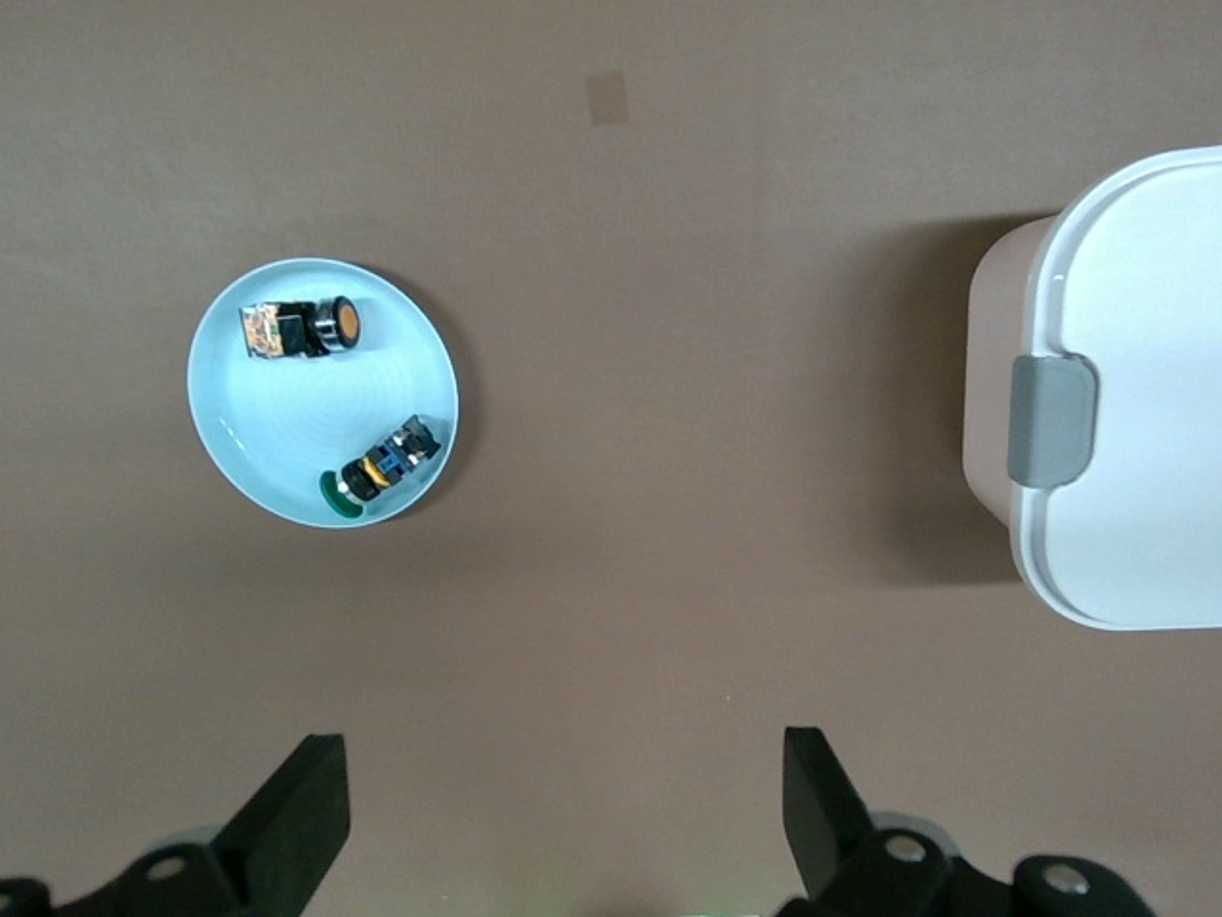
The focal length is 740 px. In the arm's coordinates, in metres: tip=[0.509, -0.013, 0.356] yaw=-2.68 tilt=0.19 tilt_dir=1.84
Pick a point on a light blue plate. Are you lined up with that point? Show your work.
Light blue plate: pixel (277, 421)
Going straight down, the gripper lands at: (619, 416)
Error right in the picture: about -0.241 m
Error up in the picture: about 0.000 m
Picture right, in the arm's axes = (cos(yaw), sin(yaw)) = (cos(-2.68), sin(-2.68)) = (-0.895, -0.445)
Picture up, in the arm's axes = (-sin(yaw), cos(yaw)) = (0.445, -0.895)
Move = error right * picture right + error up * picture up = -0.241 * (-0.895, -0.445) + 0.000 * (0.445, -0.895) = (0.216, 0.107) m
New position = tip + move = (0.509, -0.013) + (0.216, 0.107) = (0.725, 0.094) m
Length of the move = sqrt(0.216^2 + 0.107^2) = 0.241 m
Lined up (within 0.02 m)? 0.241 >= 0.02, so no
